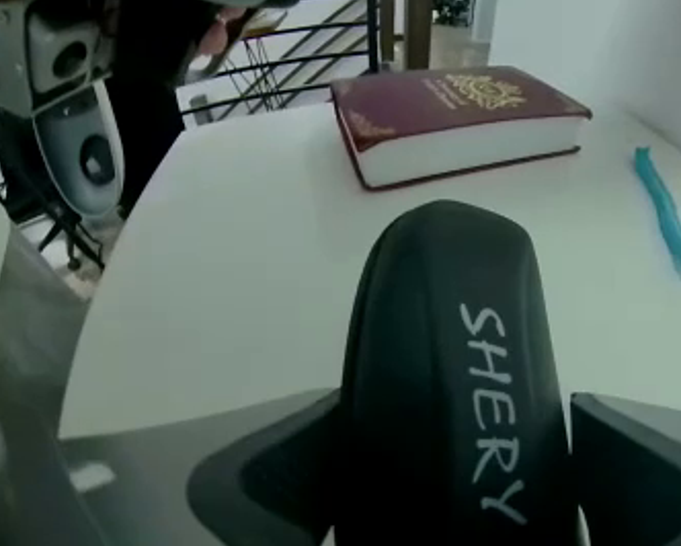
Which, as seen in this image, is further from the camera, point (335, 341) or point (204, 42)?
point (335, 341)

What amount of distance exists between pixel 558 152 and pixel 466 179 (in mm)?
105

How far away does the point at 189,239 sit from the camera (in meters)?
0.236

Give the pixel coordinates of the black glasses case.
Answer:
[462, 450]

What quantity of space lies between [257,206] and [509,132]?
204 millimetres

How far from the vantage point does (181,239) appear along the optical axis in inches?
9.40

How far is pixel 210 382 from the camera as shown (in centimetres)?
16.0

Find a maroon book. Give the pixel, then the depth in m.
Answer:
(462, 122), 0.198 m

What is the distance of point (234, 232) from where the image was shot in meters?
0.230

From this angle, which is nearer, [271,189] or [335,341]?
[335,341]

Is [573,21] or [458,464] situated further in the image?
[573,21]

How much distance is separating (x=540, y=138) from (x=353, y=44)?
2756 millimetres

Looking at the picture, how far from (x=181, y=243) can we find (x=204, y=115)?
285.3 centimetres

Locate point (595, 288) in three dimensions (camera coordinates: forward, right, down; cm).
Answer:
(13.7, 14.3, 1.2)

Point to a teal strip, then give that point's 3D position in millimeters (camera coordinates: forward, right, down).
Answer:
[667,212], at (143, 240, -44)

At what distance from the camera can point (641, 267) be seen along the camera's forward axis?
0.134m

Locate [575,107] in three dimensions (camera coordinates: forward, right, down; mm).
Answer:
(194, 194, -149)

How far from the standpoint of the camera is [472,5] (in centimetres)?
342.7

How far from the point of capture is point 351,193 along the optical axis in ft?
0.764

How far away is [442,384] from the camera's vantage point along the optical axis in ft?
0.263
